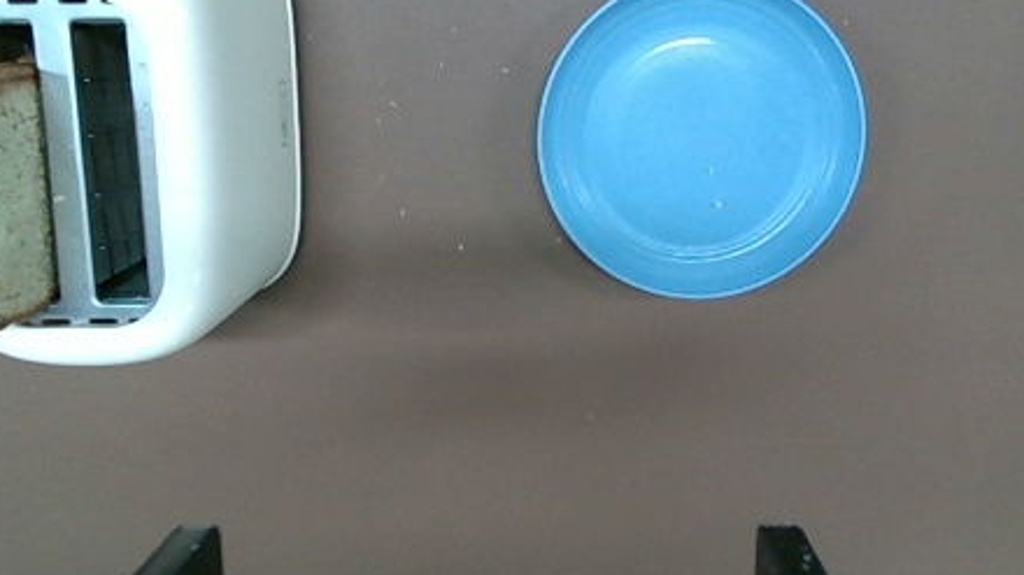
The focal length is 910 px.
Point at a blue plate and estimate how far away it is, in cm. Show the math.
Pixel: (706, 124)
Endpoints: (538, 135), (864, 135)
Apparent size = 864 - 538 = 326 px
Real size ≈ 19.7 cm
Depth = focal length * real size / apparent size = 910 * 19.7 / 326 = 55.0 cm
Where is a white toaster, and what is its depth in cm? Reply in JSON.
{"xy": [147, 1], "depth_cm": 39.0}
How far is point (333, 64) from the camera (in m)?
0.552
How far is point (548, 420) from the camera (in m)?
0.595
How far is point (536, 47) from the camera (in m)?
0.553
